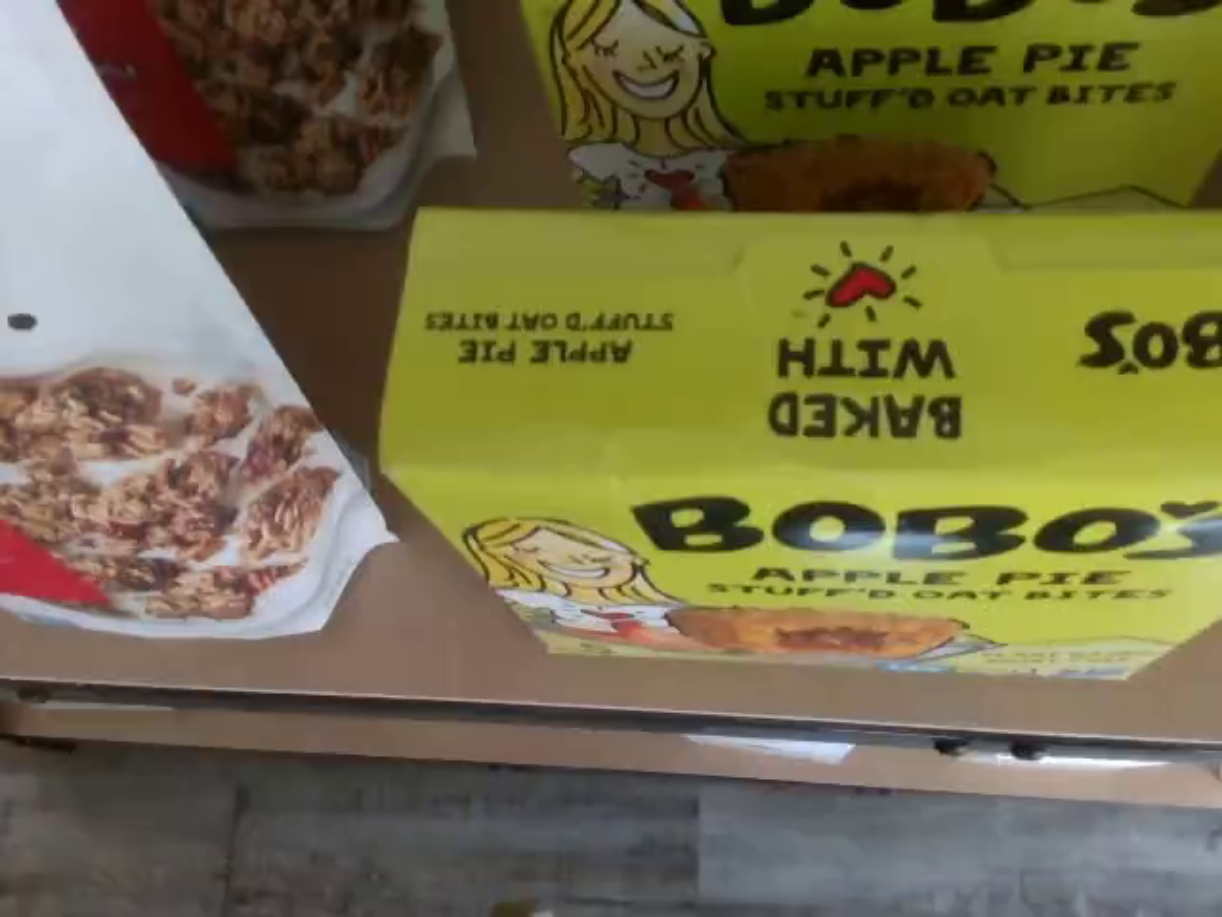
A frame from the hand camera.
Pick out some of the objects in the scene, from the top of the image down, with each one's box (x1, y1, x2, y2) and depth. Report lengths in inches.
1. white granola bag: [0, 0, 391, 638]; 9.8 in
2. yellow snack box: [521, 0, 1222, 212]; 10.2 in
3. yellow snack box: [382, 210, 1222, 678]; 6.8 in

